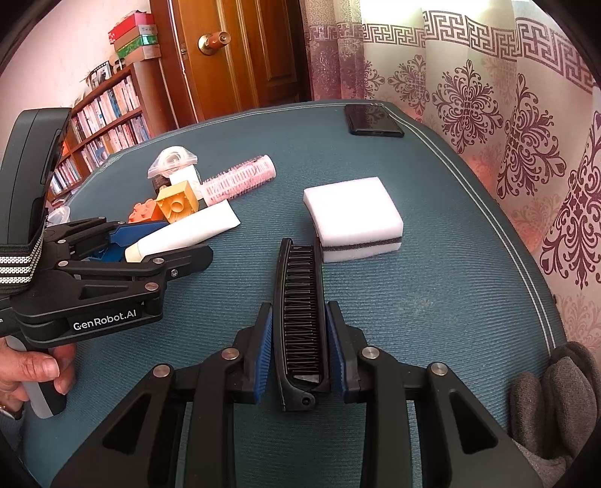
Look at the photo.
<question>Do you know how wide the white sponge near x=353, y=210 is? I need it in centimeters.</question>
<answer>5.2 cm</answer>
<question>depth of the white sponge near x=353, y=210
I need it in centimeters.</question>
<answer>13.5 cm</answer>
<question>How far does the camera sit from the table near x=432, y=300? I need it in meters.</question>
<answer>0.120 m</answer>
